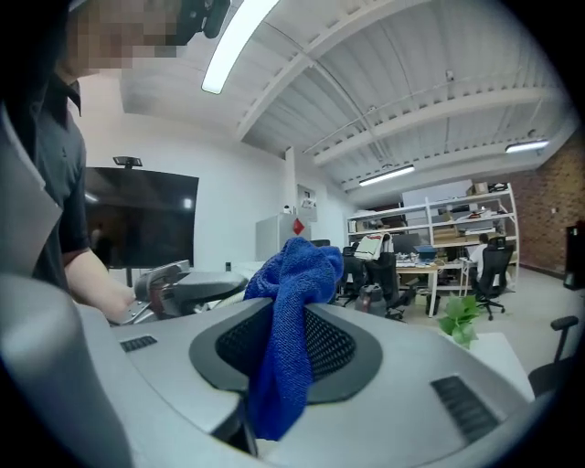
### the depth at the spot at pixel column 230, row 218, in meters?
1.64 metres.

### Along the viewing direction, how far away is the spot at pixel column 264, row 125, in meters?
1.77 metres.

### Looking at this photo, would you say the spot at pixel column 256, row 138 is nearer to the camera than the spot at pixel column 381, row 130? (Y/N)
N.

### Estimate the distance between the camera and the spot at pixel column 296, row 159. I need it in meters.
2.23 metres.

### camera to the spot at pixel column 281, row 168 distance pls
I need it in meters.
2.28 metres.

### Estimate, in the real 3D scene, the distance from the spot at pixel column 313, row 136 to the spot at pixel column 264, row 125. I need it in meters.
0.82 metres.

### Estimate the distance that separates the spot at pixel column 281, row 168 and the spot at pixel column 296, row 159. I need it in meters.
0.30 metres.

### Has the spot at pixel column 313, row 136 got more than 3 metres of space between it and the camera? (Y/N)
N.

